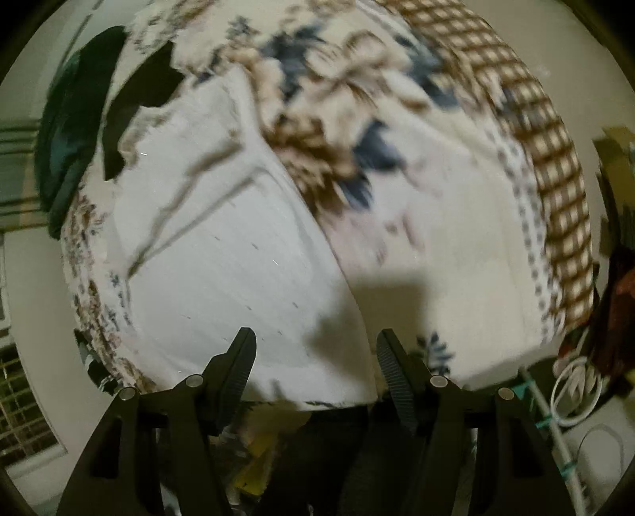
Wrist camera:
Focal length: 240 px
Camera-to-surface at (303, 300) range? Report lengths in metres.

0.273 m.

the depth at the surface at (114, 288)? Report lengths in metres.

0.492 m.

How far away does the surface at (443, 264) sit from the point where this was shot? Report lengths in metres.

0.212 m.

How far off is the surface at (158, 250) from whoever took this picture? Report lengths in metres.

0.368 m.

From where the camera stands, is the surface at (251, 76) or the surface at (124, 267) closer?

The surface at (251, 76).

I'd like the distance from the camera to the surface at (114, 182). Report lengths in metres.

0.430 m.

